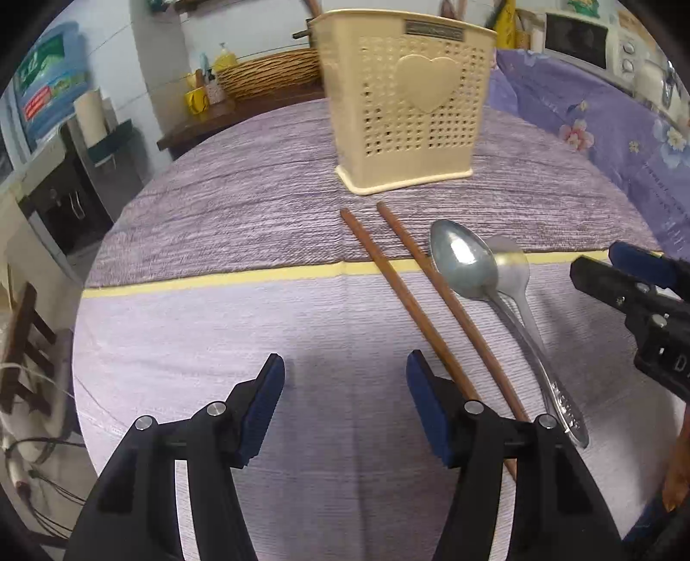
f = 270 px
**From where this photo was taken, how far away is the cream perforated plastic utensil holder at pixel <408, 108>?**
Roughly 16 cm

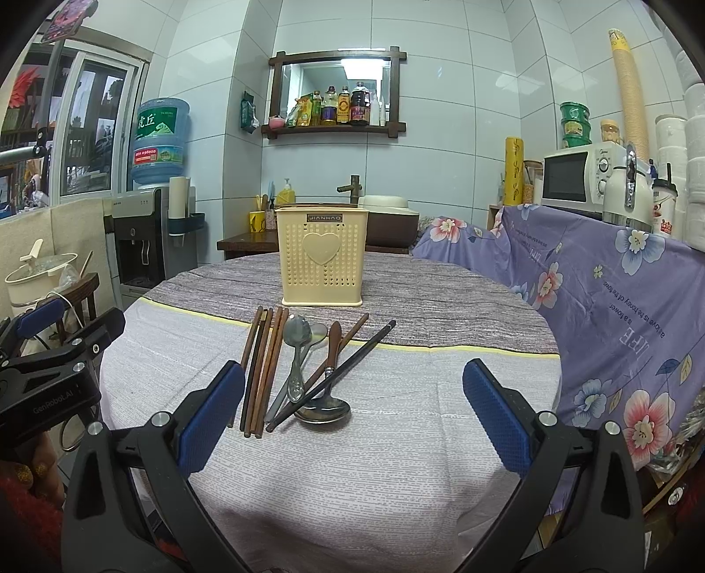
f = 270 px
**From where this photo was taken, how far away is the round table at pixel <396, 440>?**
Roughly 18 cm

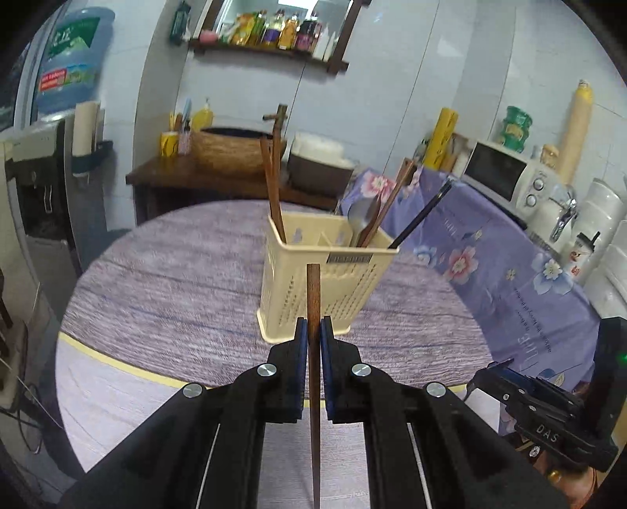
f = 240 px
**From where this photo was taken, how far away is the round table at pixel <176, 274>?**
Roughly 35 cm

